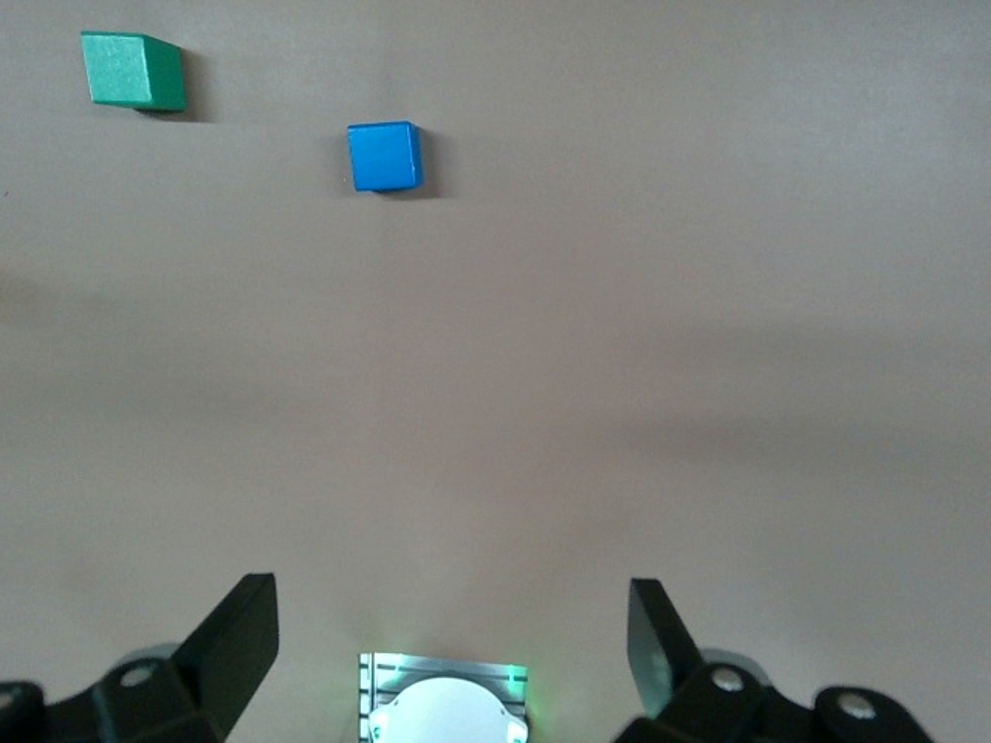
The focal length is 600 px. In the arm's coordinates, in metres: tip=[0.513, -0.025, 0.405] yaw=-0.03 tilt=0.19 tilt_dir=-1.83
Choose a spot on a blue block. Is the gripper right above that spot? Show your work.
Blue block: at (387, 163)
Where the gripper would land: (501, 308)
Gap right in the image ≈ -0.087 m
Gap up in the image ≈ 0.126 m
Image right, in the arm's axes = (cos(yaw), sin(yaw)) = (cos(-0.03), sin(-0.03)) = (1.000, -0.030)
Image up, in the arm's axes = (-sin(yaw), cos(yaw)) = (0.030, 1.000)
Move = gap right · image right + gap up · image up = -0.087 · (1.000, -0.030) + 0.126 · (0.030, 1.000) = (-0.083, 0.129) m
Target = tip + move = (0.513, -0.025) + (-0.083, 0.129) = (0.430, 0.104) m
Length of the move = √((-0.083)² + 0.129²) = 0.153 m
Lined up (within 0.02 m)? 0.153 ≥ 0.02, so no
